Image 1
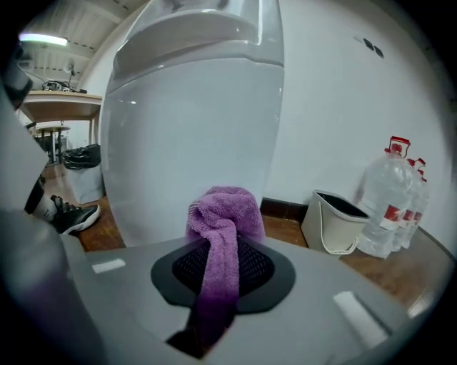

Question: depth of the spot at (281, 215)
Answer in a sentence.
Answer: The camera is 47.3 centimeters from the spot at (281, 215).

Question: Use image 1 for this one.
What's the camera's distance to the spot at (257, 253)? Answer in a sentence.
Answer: Its depth is about 6.6 centimeters.

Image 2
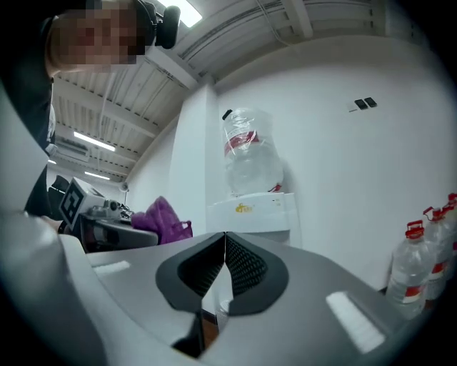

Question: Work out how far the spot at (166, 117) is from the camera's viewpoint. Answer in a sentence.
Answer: The spot at (166, 117) sits about 222.6 centimeters away.

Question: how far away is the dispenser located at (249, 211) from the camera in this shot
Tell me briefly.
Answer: Roughly 29.9 centimeters from the viewpoint.

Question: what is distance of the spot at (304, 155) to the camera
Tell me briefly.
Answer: Looks like 59.4 centimeters.

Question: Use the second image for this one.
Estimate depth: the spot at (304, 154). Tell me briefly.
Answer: Estimated at 59.6 centimeters.

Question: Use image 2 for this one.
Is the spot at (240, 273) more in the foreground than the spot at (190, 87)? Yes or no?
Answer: yes

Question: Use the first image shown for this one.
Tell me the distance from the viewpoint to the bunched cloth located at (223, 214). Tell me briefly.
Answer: 9.5 centimeters or so.

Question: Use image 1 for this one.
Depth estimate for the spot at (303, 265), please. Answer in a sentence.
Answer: I'd say 4.4 centimeters.

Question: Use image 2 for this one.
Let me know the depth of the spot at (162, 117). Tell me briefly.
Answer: Looks like 220.2 centimeters.

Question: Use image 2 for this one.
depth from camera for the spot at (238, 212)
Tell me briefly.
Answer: Somewhere near 31.6 centimeters.

